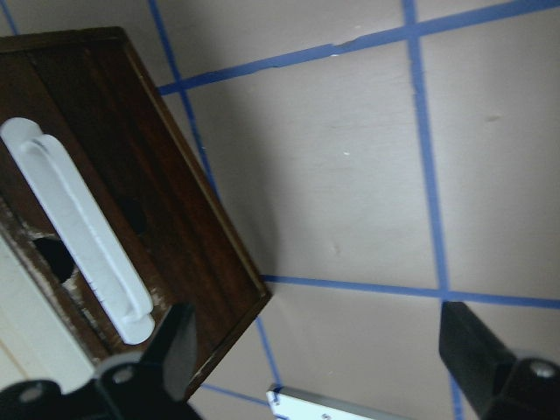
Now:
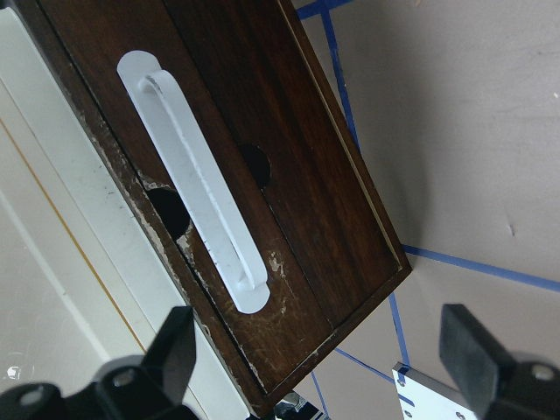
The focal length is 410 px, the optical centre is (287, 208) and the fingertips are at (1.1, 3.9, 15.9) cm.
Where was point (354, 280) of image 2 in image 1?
[226, 307]
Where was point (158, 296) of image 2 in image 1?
[48, 336]
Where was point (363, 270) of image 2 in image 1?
[233, 299]
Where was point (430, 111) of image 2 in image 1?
[269, 166]
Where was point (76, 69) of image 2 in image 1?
out of view
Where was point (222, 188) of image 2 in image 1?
[108, 233]
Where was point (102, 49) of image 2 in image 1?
out of view
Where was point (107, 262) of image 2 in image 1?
out of view
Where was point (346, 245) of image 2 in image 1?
[217, 278]
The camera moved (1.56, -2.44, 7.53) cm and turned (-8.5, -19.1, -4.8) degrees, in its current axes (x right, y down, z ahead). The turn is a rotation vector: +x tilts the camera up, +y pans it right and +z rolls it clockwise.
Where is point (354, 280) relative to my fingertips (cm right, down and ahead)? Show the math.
Same point in image 1: (226, 307)
Lens distortion: small
With the camera's turn undone = (226, 307) rotated by (8.5, 19.1, 4.8) degrees = (358, 245)
Shift in y = 245 − 280 = -35 px
Pixels from centre = 245 − 208 = 37 px
Depth = (focal length × move down − pixels from centre × move ahead) ÷ shift = (410 × (-2.44) − 37 × 7.53) ÷ (-35) = (-1000.4 − 278.61) ÷ (-35) = -1279.01 ÷ (-35) = 36.5 cm
Right of the camera = (x − centre x) × depth ÷ focal length = (354 − 287) × 36.5 ÷ 410 = 6.0 cm
Down from the camera = (y − centre y) × depth ÷ focal length = (280 − 208) × 36.5 ÷ 410 = 6.4 cm
Offset = (right, down, depth) − fingertips = (6.0, 6.4, 36.5) − (1.1, 3.9, 15.9) = (4.9, 2.5, 20.6) cm
Would closing now pinch that exact spot? no
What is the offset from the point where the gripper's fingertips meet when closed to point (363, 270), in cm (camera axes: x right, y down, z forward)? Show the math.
Same point in image 1: (233, 299)
Lens distortion: small
With the camera's turn undone = (233, 299) rotated by (8.5, 19.1, 4.8) degrees = (366, 238)
Shift in y = 238 − 270 = -32 px
Pixels from centre = 238 − 208 = 30 px
Depth = (focal length × move down − pixels from centre × move ahead) ÷ shift = (410 × (-2.44) − 30 × 7.53) ÷ (-32) = (-1000.4 − 225.9) ÷ (-32) = -1226.3 ÷ (-32) = 38.3 cm
Right of the camera = (x − centre x) × depth ÷ focal length = (363 − 287) × 38.3 ÷ 410 = 7.1 cm
Down from the camera = (y − centre y) × depth ÷ focal length = (270 − 208) × 38.3 ÷ 410 = 5.8 cm
Offset = (right, down, depth) − fingertips = (7.1, 5.8, 38.3) − (1.1, 3.9, 15.9) = (6.0, 1.9, 22.4) cm
Would closing now pinch that exact spot? no
